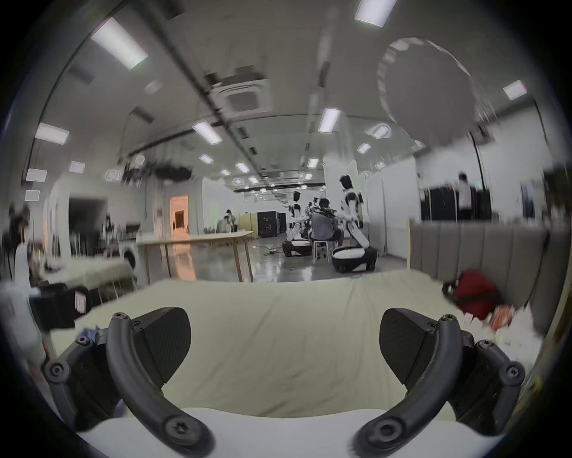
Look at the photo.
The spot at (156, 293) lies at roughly 1.03 m from the camera.
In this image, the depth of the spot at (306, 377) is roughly 0.32 m.
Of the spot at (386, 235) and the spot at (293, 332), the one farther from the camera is the spot at (386, 235).
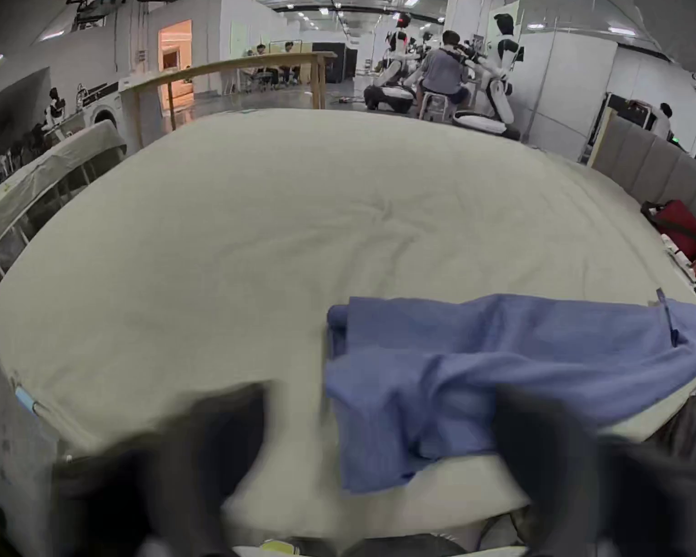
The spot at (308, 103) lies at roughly 3.66 m from the camera.
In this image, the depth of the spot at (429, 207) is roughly 0.35 m.
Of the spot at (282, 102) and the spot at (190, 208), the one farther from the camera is the spot at (282, 102).
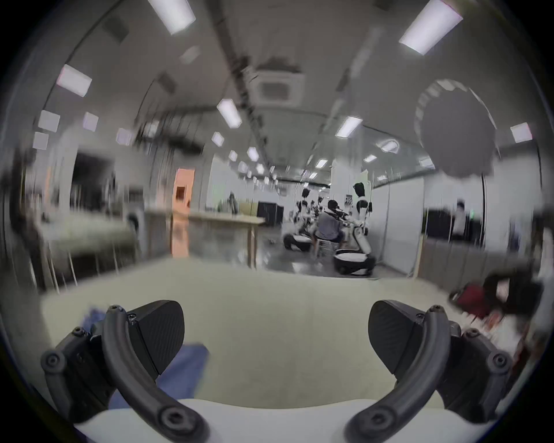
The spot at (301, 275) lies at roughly 1.11 m from the camera.
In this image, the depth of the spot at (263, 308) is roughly 0.65 m.
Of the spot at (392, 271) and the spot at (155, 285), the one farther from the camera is the spot at (392, 271).
